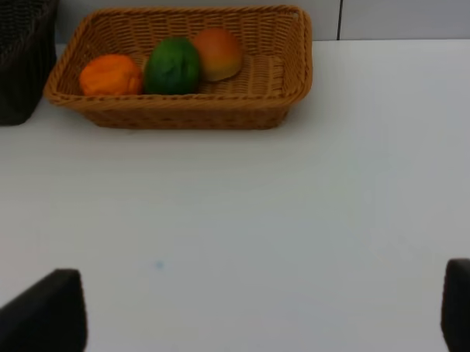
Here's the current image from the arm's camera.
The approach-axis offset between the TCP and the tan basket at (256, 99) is 14.6 inches.
